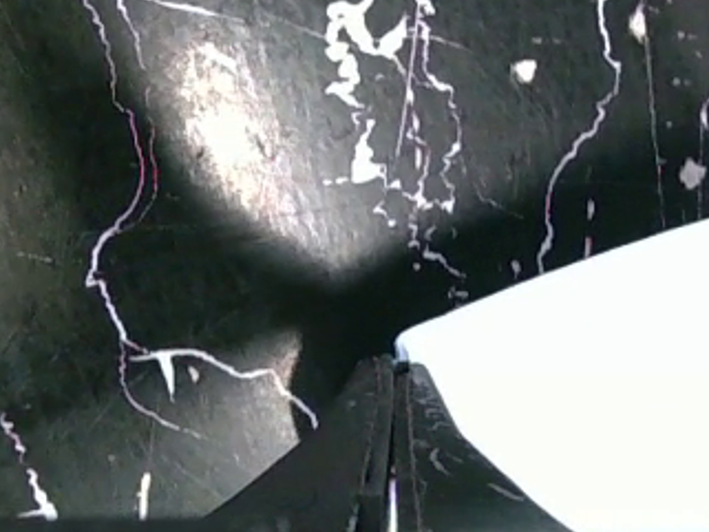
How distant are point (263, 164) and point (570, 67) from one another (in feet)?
0.21

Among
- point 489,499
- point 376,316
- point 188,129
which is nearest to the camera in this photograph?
point 489,499

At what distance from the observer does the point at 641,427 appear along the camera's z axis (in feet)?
0.61

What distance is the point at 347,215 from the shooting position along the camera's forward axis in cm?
16.3

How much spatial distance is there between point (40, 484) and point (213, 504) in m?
0.03

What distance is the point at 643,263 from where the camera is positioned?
0.537 ft

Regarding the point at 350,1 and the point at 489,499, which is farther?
the point at 350,1

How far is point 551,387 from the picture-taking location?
0.17 metres

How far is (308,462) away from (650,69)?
0.12 m

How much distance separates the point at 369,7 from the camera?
15.3 centimetres

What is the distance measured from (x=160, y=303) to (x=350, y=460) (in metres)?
0.07

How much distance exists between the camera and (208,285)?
15.8cm

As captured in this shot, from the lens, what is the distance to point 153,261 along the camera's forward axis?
6.06 inches

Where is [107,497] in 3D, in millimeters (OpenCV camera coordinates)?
(-46, 44, 164)

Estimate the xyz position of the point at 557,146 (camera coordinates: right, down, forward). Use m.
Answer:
(0.041, -0.024, 0.173)

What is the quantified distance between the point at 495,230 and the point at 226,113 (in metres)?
0.06

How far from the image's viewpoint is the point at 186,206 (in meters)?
0.15

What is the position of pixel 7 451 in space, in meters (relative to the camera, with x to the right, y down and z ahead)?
(-0.061, 0.033, 0.155)

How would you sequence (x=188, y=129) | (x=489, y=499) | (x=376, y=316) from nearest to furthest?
(x=489, y=499) → (x=188, y=129) → (x=376, y=316)

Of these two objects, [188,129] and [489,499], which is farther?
[188,129]

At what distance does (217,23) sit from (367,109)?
0.03 metres

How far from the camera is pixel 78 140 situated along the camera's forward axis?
0.14 meters
